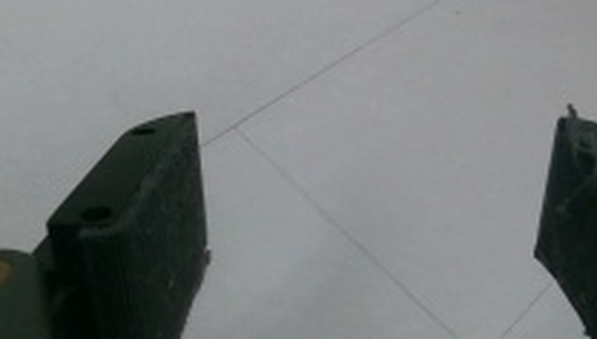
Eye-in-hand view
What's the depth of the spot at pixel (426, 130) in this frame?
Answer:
0.189 m.
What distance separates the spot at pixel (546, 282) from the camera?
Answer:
0.163 m.
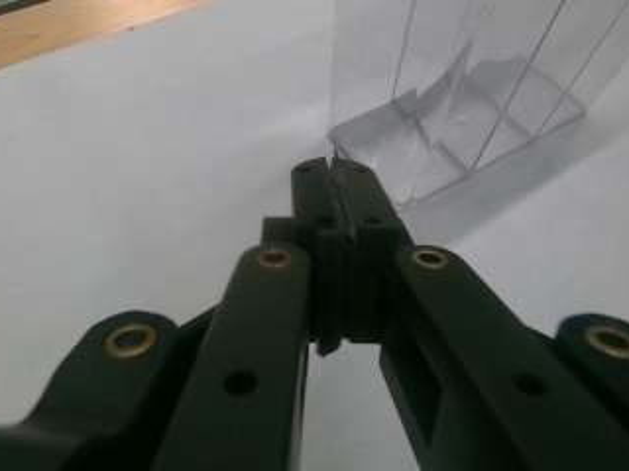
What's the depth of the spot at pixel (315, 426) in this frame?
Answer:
0.142 m.
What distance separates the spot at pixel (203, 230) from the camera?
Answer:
0.182 m.
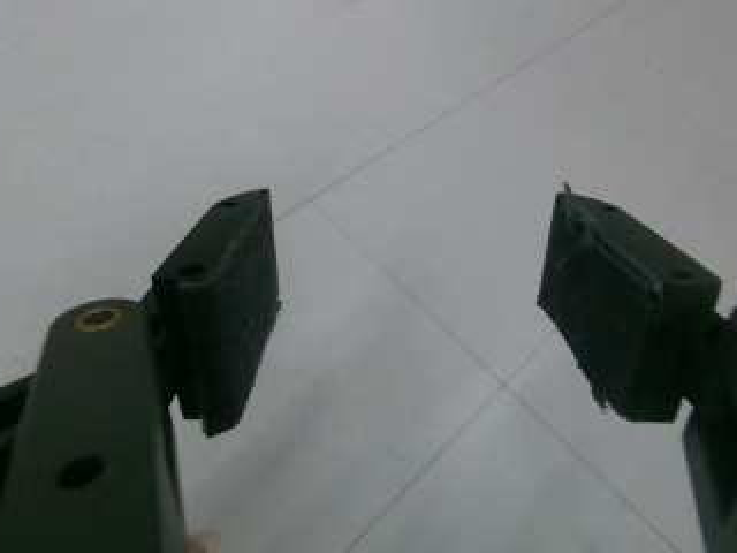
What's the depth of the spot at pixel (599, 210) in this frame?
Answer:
0.098 m.
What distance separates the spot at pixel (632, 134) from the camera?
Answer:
0.218 m.
